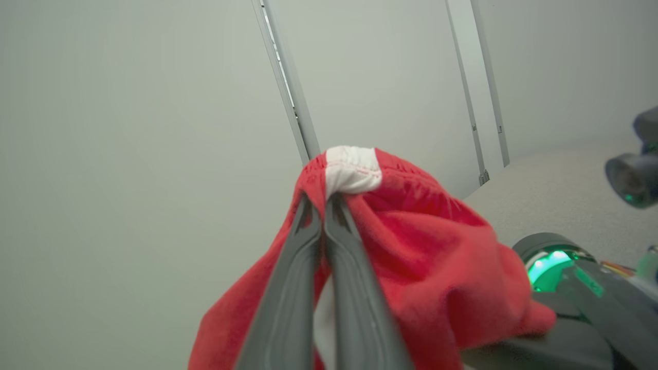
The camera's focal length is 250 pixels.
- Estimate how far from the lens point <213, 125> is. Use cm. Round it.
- approx. 61 cm
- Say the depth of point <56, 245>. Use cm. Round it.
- approx. 43 cm
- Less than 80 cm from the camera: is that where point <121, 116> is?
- yes
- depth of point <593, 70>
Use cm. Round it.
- approx. 86 cm
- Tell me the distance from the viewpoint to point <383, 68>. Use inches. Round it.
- approx. 38 in
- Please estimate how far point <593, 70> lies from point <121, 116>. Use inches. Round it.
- approx. 58 in
